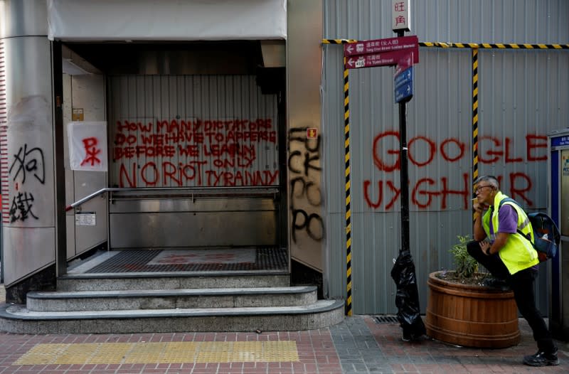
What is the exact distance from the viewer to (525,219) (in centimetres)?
527

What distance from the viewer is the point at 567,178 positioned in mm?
5828

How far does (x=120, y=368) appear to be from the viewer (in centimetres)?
510

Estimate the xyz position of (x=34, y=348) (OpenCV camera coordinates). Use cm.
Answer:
(-286, 185, 568)

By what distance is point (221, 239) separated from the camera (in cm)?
907

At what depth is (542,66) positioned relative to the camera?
7.06m

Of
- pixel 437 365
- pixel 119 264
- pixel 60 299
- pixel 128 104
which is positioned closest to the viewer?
pixel 437 365

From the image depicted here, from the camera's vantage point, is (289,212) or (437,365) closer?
(437,365)

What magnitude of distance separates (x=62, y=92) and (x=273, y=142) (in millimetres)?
3717

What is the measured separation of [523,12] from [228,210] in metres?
5.64

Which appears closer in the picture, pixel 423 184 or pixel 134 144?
pixel 423 184

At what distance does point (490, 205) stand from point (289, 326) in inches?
110

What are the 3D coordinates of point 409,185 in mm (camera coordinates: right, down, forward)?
(1754, -15, 6980)

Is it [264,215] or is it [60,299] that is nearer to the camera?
[60,299]

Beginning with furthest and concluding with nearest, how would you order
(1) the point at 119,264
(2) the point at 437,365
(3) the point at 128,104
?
(3) the point at 128,104
(1) the point at 119,264
(2) the point at 437,365

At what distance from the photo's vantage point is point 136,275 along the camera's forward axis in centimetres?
667

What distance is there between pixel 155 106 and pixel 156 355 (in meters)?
5.01

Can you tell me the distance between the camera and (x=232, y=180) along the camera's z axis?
914 cm

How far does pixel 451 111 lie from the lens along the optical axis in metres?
6.99

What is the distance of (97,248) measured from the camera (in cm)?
871

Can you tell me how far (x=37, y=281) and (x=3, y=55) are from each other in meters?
3.09

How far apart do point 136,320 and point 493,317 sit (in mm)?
4210

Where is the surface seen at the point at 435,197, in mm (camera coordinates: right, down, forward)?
(2122, 145, 6973)
